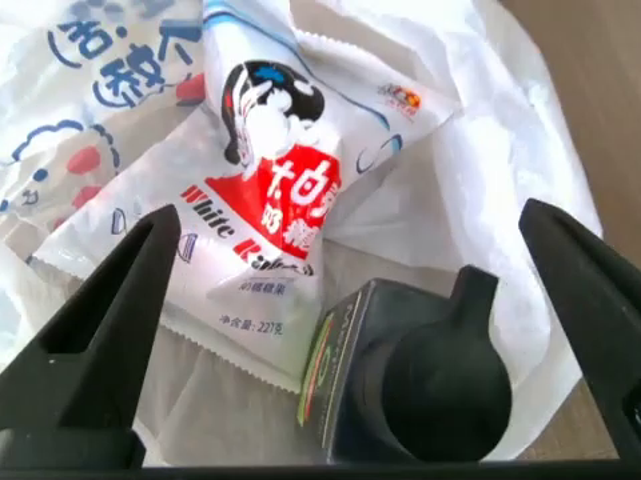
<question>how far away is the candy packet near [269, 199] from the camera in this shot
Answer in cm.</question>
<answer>17.1cm</answer>
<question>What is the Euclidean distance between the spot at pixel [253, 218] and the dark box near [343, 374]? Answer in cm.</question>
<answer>8.3cm</answer>
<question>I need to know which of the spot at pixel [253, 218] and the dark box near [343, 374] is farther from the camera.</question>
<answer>The spot at pixel [253, 218]</answer>
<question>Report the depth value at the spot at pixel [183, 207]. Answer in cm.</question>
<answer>19.6cm</answer>
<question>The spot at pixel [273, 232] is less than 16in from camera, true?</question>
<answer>Yes</answer>
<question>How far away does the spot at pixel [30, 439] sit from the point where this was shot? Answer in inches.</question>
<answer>2.3in</answer>
